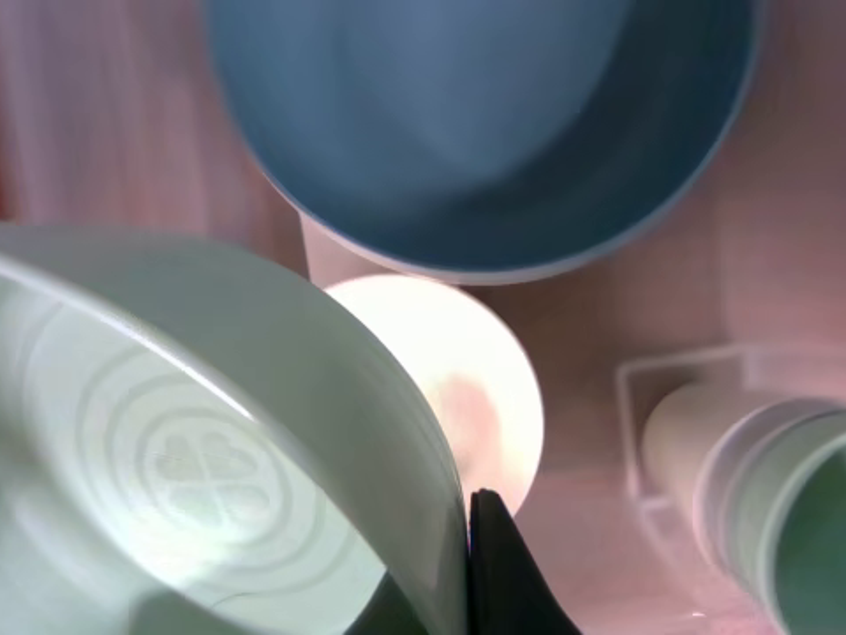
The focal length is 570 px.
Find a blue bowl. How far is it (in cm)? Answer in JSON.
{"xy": [480, 131], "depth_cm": 25.9}
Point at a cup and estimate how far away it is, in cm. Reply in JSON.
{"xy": [841, 503], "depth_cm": 18.5}
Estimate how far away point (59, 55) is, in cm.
27.4
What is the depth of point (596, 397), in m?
0.293
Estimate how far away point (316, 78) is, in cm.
25.1
